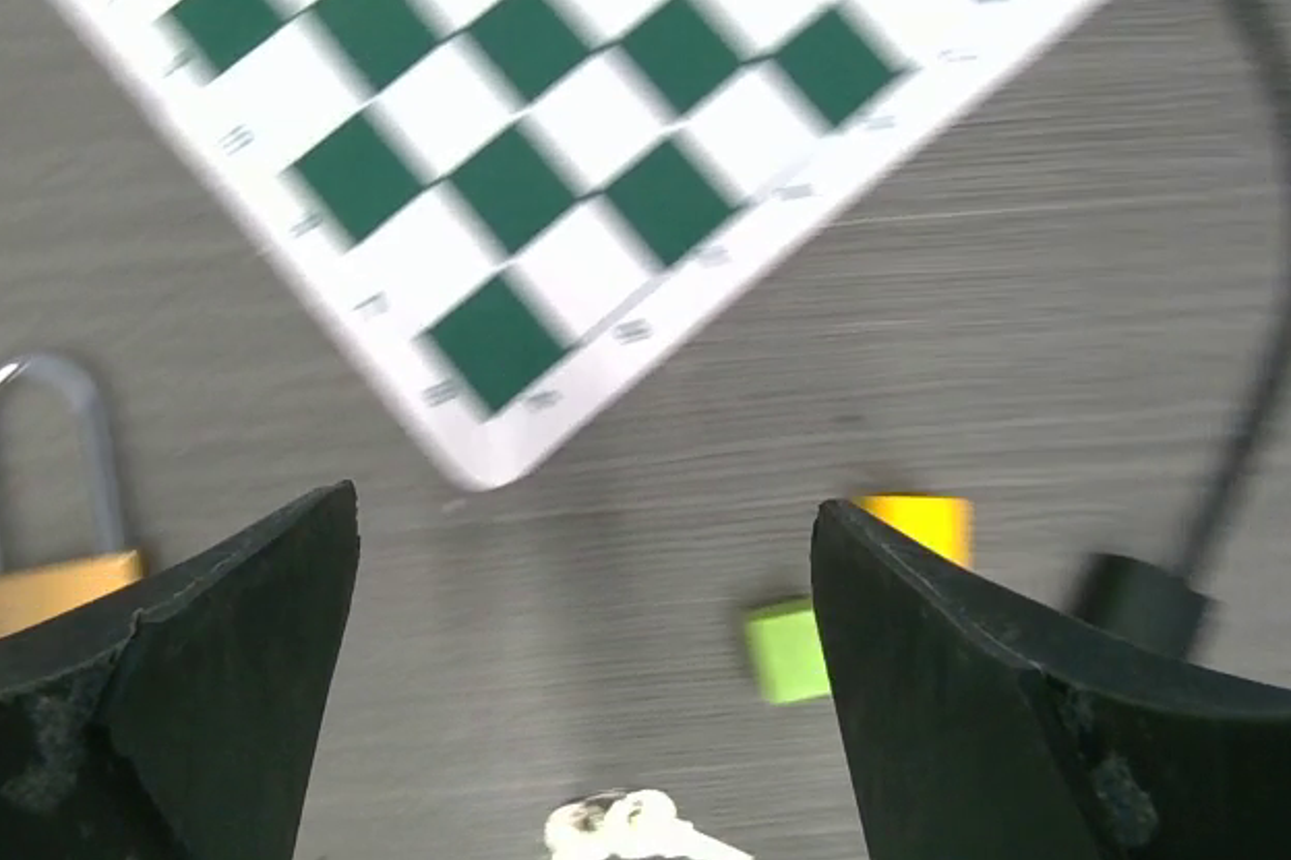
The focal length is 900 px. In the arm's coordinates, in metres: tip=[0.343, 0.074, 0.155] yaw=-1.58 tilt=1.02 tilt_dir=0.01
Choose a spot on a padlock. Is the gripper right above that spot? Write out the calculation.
Padlock: pixel (17, 600)
Where the gripper would land: (598, 524)
Error right in the picture: about -0.180 m
Error up in the picture: about -0.025 m
Picture right, in the arm's axes = (cos(yaw), sin(yaw)) = (cos(-1.58), sin(-1.58)) = (-0.009, -1.000)
Picture up, in the arm's axes = (-sin(yaw), cos(yaw)) = (1.000, -0.009)
Move = error right * picture right + error up * picture up = -0.180 * (-0.009, -1.000) + (-0.025) * (1.000, -0.009) = (-0.023, 0.180) m
Target = tip + move = (0.343, 0.074) + (-0.023, 0.180) = (0.320, 0.254) m
Length of the move = sqrt((-0.023)^2 + 0.180^2) = 0.181 m
Lined up (within 0.02 m)? 0.181 >= 0.02, so no
